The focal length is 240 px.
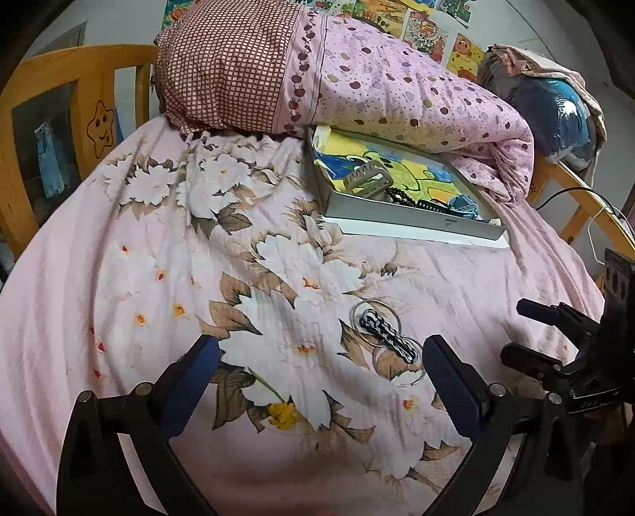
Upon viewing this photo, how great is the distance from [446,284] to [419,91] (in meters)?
0.378

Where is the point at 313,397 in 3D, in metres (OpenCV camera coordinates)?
(-0.003, 0.082, 0.139)

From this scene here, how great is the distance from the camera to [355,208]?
10.82 inches

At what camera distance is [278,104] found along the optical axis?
346 mm

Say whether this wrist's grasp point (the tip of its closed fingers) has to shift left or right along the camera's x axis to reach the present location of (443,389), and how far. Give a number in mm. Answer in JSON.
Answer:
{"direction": "right", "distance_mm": 51}

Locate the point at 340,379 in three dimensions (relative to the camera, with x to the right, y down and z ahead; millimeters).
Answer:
(14, 74, 149)

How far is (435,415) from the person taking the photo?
13.7cm

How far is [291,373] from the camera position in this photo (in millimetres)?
147

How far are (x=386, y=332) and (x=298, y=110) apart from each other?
1.221 feet

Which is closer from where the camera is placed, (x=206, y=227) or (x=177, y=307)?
(x=177, y=307)

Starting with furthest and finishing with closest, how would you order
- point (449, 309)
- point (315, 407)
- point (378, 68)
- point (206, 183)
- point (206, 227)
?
point (378, 68), point (206, 183), point (449, 309), point (206, 227), point (315, 407)

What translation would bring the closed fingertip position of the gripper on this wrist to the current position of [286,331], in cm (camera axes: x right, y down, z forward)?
(-2.2, 1.0, 3.5)

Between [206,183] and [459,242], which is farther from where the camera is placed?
[459,242]

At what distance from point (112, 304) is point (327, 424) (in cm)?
17.1

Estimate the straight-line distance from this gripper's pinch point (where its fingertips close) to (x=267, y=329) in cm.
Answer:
4.9

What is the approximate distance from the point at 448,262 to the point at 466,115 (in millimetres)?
354

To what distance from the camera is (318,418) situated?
129 millimetres

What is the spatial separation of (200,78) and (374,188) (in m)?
0.351

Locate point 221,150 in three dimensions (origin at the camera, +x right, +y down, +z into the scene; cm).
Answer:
(-15.9, -19.2, 34.4)

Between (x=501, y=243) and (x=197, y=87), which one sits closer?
(x=197, y=87)

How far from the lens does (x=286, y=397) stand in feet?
0.444

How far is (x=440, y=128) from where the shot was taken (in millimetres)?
388

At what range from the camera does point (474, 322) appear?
0.702 feet

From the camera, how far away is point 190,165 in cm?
27.1

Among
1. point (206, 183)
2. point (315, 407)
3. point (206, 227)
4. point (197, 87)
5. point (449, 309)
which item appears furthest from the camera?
point (197, 87)

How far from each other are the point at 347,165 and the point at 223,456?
41.9 cm

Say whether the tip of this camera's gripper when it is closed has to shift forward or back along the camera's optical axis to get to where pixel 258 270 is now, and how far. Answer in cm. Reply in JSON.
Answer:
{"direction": "forward", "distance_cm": 4.3}
